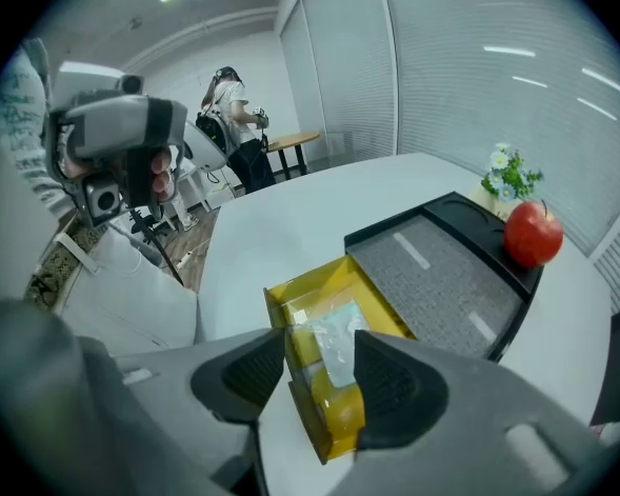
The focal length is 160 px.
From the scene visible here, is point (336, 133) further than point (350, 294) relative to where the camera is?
Yes

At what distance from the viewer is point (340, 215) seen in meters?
0.366

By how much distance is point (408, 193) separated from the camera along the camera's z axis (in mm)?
388

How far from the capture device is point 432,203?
0.218m

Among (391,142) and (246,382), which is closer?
(246,382)

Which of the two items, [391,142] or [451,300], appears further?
[391,142]

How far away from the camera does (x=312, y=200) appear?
1.451 ft

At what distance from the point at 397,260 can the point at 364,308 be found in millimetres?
77

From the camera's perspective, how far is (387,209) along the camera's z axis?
0.353m

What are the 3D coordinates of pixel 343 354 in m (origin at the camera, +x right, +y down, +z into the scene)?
(0.038, 0.124, 0.161)

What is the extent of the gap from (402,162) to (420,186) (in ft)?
0.807

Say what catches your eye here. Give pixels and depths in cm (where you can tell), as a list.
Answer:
- small clear packet [335,338]
- drawer [271,294]: 20.6 cm

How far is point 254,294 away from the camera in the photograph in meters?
0.258

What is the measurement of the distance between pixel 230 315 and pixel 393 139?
122.0 centimetres

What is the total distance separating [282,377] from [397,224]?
26.0 centimetres

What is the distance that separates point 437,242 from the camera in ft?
0.587

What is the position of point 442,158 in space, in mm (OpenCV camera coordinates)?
(653, -454, 585)

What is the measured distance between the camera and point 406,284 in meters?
0.152
